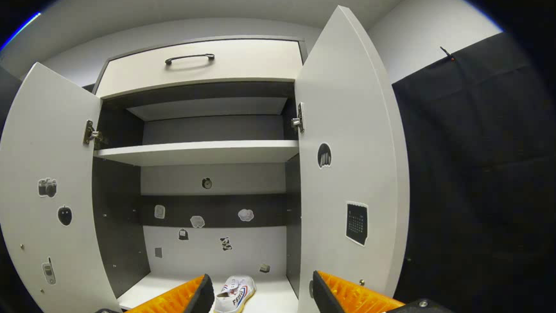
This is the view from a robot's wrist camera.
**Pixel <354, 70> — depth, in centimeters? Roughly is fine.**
around 19 centimeters

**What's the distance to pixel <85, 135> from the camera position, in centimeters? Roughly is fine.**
around 32 centimeters

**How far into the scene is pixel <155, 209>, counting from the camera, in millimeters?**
around 589 millimeters

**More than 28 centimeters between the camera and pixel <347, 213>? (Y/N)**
N

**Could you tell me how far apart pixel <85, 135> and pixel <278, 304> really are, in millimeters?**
around 702 millimeters

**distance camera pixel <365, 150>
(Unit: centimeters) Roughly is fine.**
around 18 centimeters

